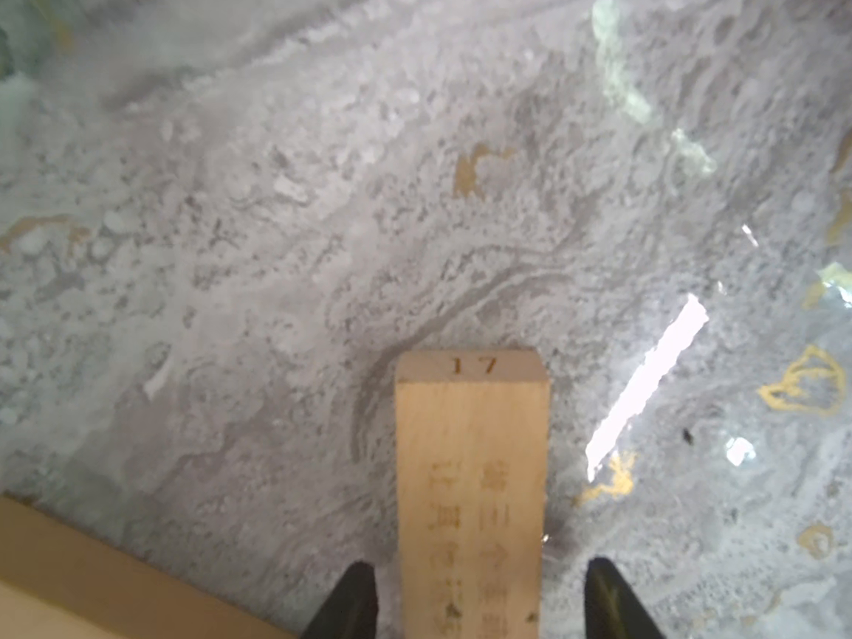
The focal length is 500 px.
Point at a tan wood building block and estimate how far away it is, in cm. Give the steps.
Position in the image: (469, 399)
Edge pixels: (400, 551), (540, 551)
Size in the image = 540 - 400 = 140 px
Actual size: about 2.4 cm
Depth = focal length * actual size / size in the image = 500 * 2.4 / 140 = 8.6 cm
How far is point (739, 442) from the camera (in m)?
0.10
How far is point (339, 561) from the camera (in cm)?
10.1
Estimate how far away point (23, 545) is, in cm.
8.9
